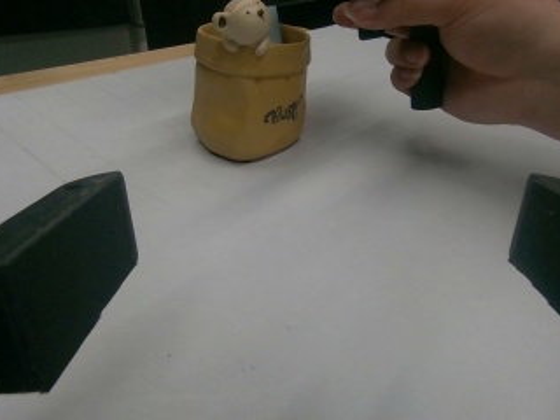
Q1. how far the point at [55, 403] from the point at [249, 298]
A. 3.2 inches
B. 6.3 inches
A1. A

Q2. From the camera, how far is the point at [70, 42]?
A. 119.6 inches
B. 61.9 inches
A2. B

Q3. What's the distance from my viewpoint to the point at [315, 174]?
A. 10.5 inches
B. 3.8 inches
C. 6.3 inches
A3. A

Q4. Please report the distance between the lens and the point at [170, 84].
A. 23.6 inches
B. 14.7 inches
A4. B

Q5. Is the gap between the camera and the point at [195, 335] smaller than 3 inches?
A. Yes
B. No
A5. B

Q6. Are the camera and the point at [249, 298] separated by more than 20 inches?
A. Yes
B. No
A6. B

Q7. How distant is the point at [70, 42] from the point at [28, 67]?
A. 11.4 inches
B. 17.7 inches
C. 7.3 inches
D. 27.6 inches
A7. C

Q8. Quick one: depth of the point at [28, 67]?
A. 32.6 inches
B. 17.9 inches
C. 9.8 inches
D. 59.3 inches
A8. D

